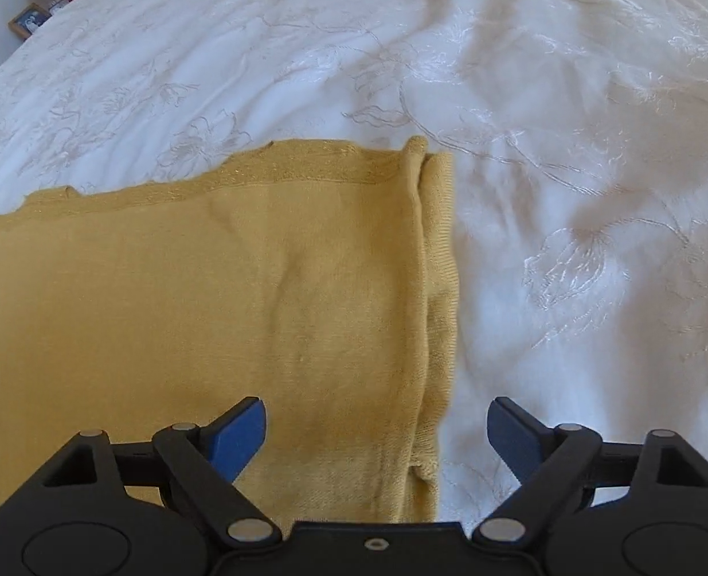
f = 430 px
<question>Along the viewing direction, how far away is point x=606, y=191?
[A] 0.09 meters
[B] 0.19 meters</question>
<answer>[B]</answer>
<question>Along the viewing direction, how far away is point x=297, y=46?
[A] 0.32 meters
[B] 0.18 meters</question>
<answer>[A]</answer>
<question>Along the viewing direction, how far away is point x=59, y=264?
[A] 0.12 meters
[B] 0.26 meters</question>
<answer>[B]</answer>
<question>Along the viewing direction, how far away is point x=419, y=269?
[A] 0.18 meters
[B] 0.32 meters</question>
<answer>[A]</answer>
